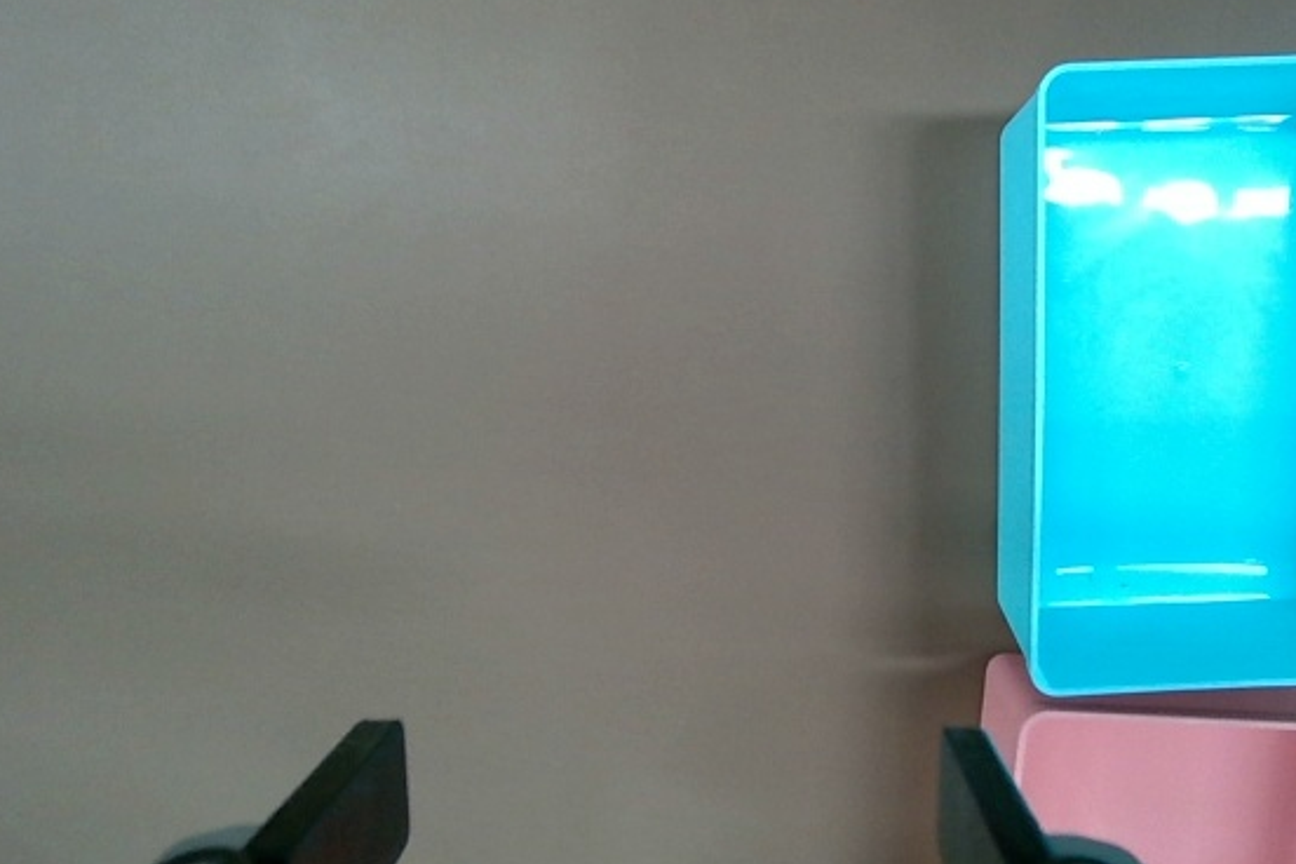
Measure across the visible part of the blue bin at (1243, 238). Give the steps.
Real size ≈ 31.4 cm
Edges: (1242, 59), (1242, 684)
Apparent size = 684 - 59 = 625 px
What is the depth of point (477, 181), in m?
0.53
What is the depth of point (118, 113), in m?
0.53
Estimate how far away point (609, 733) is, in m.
0.58
